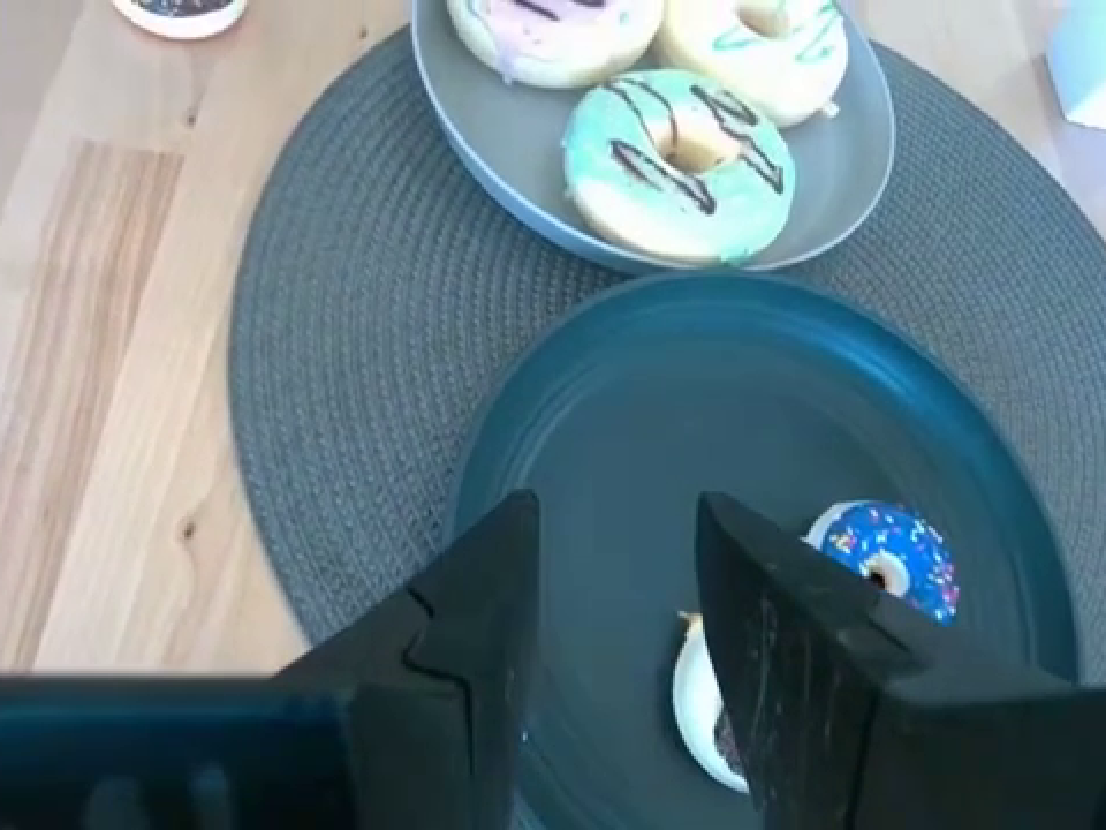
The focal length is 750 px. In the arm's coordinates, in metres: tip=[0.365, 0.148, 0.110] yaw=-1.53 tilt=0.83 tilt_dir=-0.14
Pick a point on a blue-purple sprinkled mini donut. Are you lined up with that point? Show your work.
Blue-purple sprinkled mini donut: pixel (869, 533)
Spot straight below the gripper: (510, 657)
Gap right in the image ≈ 0.107 m
Gap up in the image ≈ 0.036 m
Image right, in the arm's axes = (cos(yaw), sin(yaw)) = (cos(-1.53), sin(-1.53)) = (0.041, -0.999)
Image up, in the arm's axes = (-sin(yaw), cos(yaw)) = (0.999, 0.041)
Move = gap right × image right + gap up × image up = 0.107 × (0.041, -0.999) + 0.036 × (0.999, 0.041) = (0.040, -0.105) m
Goal = tip + move = (0.365, 0.148) + (0.040, -0.105) = (0.405, 0.043) m
Distance to move = √(0.040² + (-0.105)²) = 0.112 m
Lined up (within 0.02 m)? 0.112 ≥ 0.02, so no
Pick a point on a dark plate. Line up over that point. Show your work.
Dark plate: pixel (717, 381)
Spot straight below the gripper: (510, 657)
Gap right in the image ≈ 0.068 m
Gap up in the image ≈ 0.092 m
Image right, in the arm's axes = (cos(yaw), sin(yaw)) = (cos(-1.53), sin(-1.53)) = (0.041, -0.999)
Image up, in the arm's axes = (-sin(yaw), cos(yaw)) = (0.999, 0.041)
Move = gap right × image right + gap up × image up = 0.068 × (0.041, -0.999) + 0.092 × (0.999, 0.041) = (0.095, -0.064) m
Goal = tip + move = (0.365, 0.148) + (0.095, -0.064) = (0.460, 0.084) m
Distance to move = √(0.095² + (-0.064)²) = 0.115 m
Lined up already (within 0.02 m)? 0.115 ≥ 0.02, so no
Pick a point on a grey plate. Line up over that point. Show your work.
Grey plate: pixel (501, 118)
Spot straight below the gripper: (510, 657)
Gap right in the image ≈ -0.011 m
Gap up in the image ≈ 0.191 m
Image right, in the arm's axes = (cos(yaw), sin(yaw)) = (cos(-1.53), sin(-1.53)) = (0.041, -0.999)
Image up, in the arm's axes = (-sin(yaw), cos(yaw)) = (0.999, 0.041)
Move = gap right × image right + gap up × image up = -0.011 × (0.041, -0.999) + 0.191 × (0.999, 0.041) = (0.190, 0.019) m
Goal = tip + move = (0.365, 0.148) + (0.190, 0.019) = (0.555, 0.167) m
Distance to move = √(0.190² + 0.019²) = 0.191 m
Lined up already (within 0.02 m)? 0.191 ≥ 0.02, so no
